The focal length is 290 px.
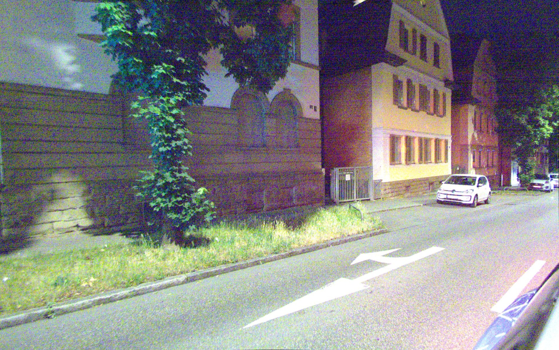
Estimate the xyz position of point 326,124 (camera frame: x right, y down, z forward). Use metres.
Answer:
(3.03, -2.75, 17.39)

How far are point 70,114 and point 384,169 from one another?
13068 mm

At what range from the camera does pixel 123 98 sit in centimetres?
703

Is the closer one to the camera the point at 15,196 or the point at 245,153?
the point at 15,196

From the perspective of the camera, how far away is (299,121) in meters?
10.7

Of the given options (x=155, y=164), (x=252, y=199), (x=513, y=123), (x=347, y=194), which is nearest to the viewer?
(x=155, y=164)

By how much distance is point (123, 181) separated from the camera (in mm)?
6892

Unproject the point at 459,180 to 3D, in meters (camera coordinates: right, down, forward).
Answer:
(9.86, 0.43, 15.52)

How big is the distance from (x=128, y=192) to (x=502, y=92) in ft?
90.2

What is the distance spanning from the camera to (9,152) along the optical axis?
18.4ft

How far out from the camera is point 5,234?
18.1 feet

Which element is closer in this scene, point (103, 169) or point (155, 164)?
point (155, 164)

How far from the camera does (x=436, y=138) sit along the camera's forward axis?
1874 centimetres

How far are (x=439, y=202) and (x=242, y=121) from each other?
10760mm

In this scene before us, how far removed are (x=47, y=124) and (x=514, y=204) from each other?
18412 millimetres

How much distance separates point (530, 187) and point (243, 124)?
96.2 ft

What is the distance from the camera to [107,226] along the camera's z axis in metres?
6.70

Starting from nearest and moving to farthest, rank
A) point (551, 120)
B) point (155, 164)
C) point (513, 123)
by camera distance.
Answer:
point (155, 164) → point (551, 120) → point (513, 123)

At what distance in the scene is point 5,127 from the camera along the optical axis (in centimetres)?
556

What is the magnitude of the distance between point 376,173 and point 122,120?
12085 millimetres

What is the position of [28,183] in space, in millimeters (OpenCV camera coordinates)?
(-4964, 236, 5804)

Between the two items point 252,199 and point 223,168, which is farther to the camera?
point 252,199

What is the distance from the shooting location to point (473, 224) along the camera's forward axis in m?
8.61
